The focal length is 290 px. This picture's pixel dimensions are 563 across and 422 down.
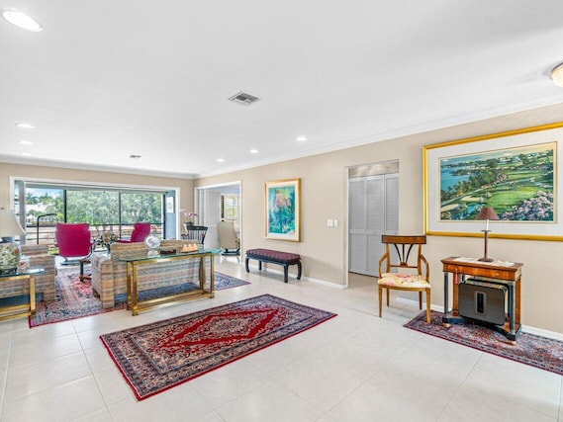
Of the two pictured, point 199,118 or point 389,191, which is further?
point 389,191

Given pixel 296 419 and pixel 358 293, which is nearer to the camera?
pixel 296 419

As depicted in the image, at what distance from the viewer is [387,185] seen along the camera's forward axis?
5556 millimetres

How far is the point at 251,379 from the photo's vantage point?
2.21 meters

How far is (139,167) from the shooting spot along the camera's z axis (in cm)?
740

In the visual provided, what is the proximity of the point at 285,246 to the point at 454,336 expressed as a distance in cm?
344

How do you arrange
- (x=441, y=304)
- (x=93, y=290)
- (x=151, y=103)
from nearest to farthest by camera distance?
(x=151, y=103) → (x=441, y=304) → (x=93, y=290)

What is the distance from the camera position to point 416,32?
1.85 m

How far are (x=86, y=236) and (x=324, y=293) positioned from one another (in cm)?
488

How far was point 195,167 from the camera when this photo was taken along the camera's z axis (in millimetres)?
7458

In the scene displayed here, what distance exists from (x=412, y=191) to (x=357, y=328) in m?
2.01

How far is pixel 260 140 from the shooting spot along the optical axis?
469 centimetres

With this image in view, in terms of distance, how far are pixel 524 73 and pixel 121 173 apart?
8.06 meters

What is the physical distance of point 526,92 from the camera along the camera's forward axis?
2807mm

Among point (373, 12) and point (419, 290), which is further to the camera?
point (419, 290)

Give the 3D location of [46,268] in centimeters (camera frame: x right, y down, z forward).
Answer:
(-342, 84, 422)

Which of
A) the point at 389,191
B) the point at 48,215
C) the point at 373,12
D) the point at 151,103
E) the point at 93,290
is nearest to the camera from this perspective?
the point at 373,12

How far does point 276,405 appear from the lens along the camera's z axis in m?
1.91

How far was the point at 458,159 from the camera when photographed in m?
3.48

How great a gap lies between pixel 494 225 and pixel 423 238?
76 cm

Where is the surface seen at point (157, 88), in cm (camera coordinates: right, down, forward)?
(-115, -114, 269)

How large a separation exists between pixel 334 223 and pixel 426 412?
10.9 ft

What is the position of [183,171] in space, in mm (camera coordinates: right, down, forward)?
(-2775, -1121, 8173)
